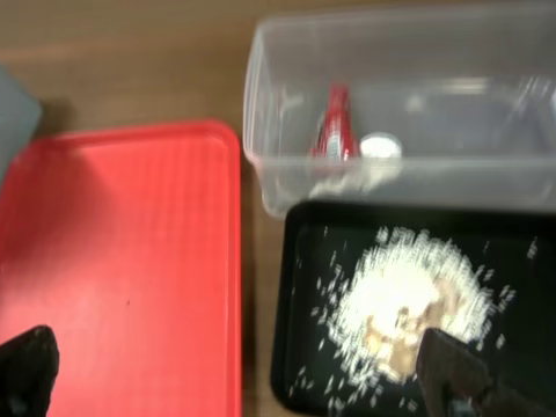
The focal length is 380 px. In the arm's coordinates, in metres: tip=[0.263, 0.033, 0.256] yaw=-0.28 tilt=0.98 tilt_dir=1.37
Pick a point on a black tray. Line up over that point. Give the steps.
Black tray: at (550, 360)
Where the gripper would land: (274, 408)
Error right in the picture ≈ 0.221 m
Error up in the picture ≈ 0.033 m
Picture right, in the arm's axes = (cos(yaw), sin(yaw)) = (cos(-0.28), sin(-0.28)) = (0.961, -0.276)
Picture up, in the arm's axes = (-sin(yaw), cos(yaw)) = (0.276, 0.961)
Move = error right · picture right + error up · picture up = 0.221 · (0.961, -0.276) + 0.033 · (0.276, 0.961) = (0.221, -0.029) m
New position = tip + move = (0.263, 0.033) + (0.221, -0.029) = (0.484, 0.004) m
Length of the move = √(0.221² + (-0.029)²) = 0.223 m
Lined up before moving (within 0.02 m)? 0.223 ≥ 0.02, so no
